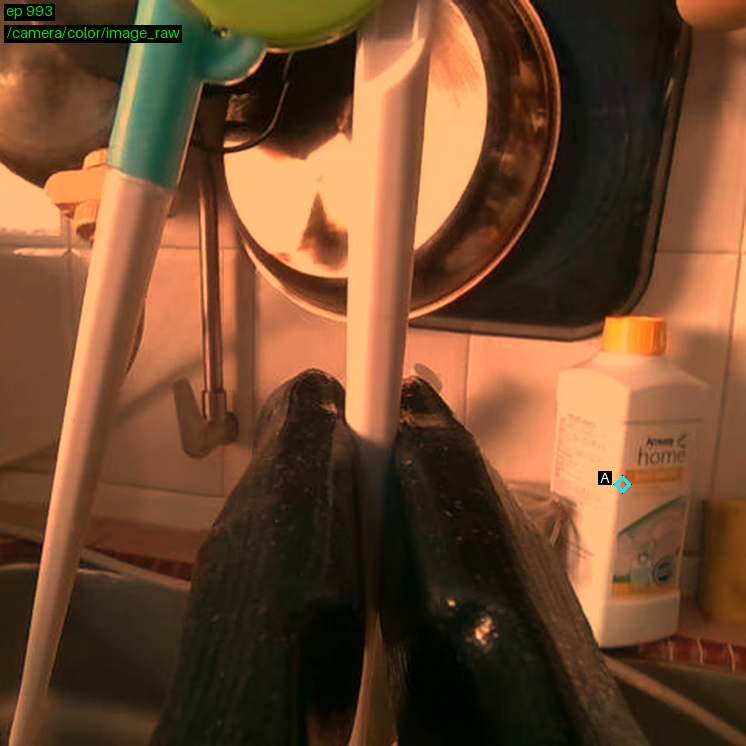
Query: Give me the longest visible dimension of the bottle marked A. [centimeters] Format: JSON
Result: {"value_cm": 22.6}
